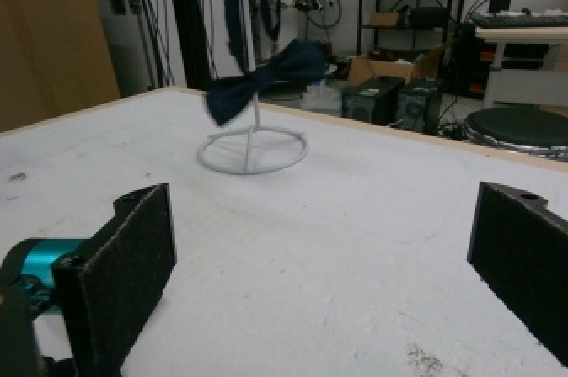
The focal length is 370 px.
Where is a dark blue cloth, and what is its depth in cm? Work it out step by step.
Location: (297, 66)
Endpoints: (207, 107), (323, 52)
Size in pixels = sqrt((323 - 207)^2 + (107 - 52)^2) = 128 px
True size ≈ 11.7 cm
Depth = focal length * true size / size in pixels = 370 * 11.7 / 128 = 33.8 cm
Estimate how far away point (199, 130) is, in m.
0.524
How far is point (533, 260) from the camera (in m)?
0.078
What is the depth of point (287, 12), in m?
3.029
